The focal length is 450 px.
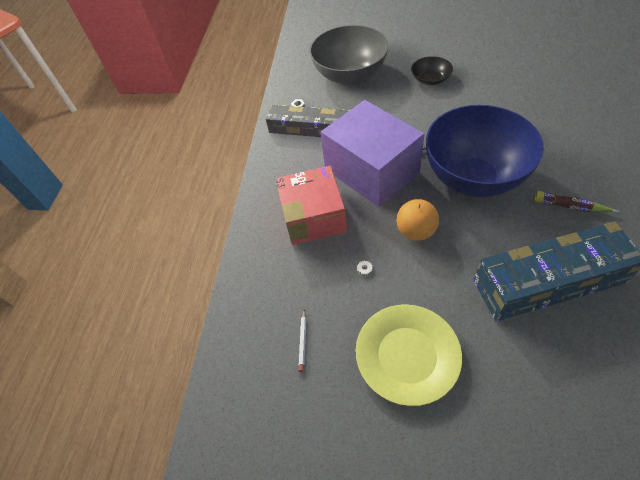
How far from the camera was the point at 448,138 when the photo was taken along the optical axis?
0.84 meters

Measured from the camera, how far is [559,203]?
75.6cm

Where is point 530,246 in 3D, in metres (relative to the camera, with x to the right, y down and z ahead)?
(0.308, 0.009, 0.653)

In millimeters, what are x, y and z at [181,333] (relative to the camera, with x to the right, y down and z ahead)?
(-454, 307, 1466)

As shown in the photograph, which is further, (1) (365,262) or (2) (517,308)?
(1) (365,262)

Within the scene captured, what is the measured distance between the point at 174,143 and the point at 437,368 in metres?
1.71

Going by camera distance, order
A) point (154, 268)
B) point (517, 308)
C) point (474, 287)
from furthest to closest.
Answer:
point (154, 268) > point (474, 287) > point (517, 308)

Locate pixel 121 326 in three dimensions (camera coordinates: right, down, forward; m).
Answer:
(-0.667, 0.291, 1.502)

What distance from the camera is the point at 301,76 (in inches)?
41.23

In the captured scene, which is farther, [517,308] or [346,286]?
[346,286]

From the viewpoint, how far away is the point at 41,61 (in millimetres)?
1986

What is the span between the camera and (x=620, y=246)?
25.14 inches

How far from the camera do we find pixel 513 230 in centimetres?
74.8

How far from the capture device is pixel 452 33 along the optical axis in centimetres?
108.5

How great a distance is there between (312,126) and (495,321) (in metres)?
0.51

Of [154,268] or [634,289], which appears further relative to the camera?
[154,268]

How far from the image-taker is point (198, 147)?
77.58 inches

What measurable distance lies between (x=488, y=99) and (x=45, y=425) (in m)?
1.50

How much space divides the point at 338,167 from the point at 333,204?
0.12m

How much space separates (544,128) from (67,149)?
199.4cm

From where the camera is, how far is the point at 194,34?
2360mm

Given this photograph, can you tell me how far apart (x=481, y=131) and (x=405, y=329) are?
16.41 inches

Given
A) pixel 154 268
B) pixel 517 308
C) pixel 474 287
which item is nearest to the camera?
pixel 517 308
